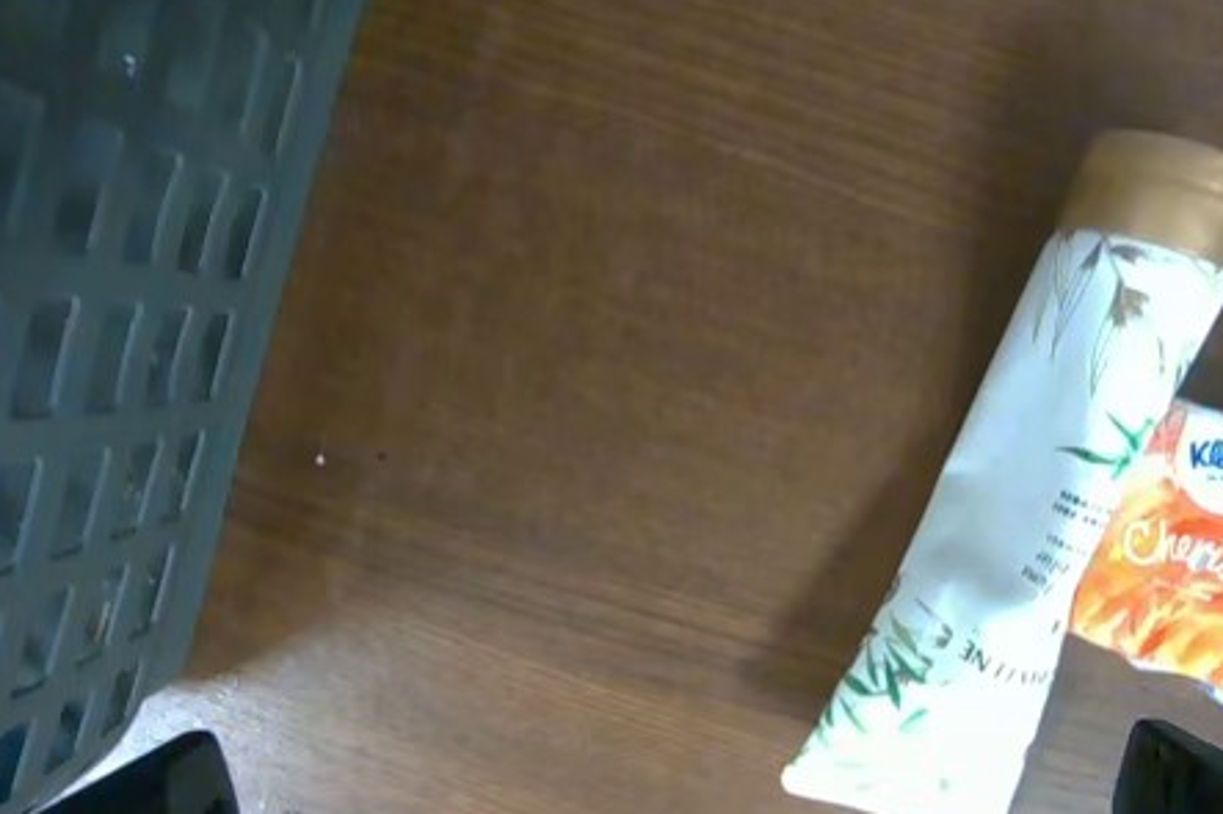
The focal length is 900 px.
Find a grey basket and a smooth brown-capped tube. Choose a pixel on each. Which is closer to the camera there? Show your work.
Grey basket: at (62, 114), depth ≈ 17.1 cm
Smooth brown-capped tube: at (1166, 191), depth ≈ 23.1 cm
Comparison: 17.1 < 23.1
Closer to the camera: grey basket
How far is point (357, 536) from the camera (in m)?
0.31
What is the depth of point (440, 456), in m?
0.30
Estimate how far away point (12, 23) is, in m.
0.15
